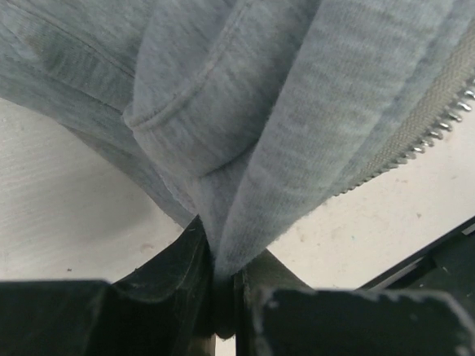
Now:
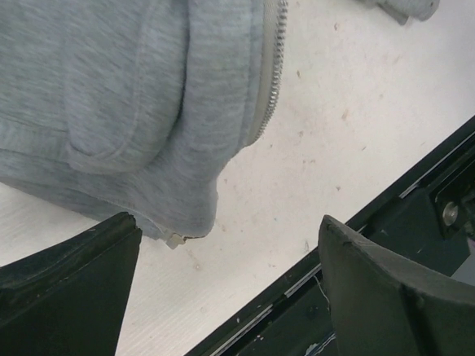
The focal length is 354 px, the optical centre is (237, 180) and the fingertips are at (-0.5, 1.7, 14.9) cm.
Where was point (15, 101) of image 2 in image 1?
[124, 40]
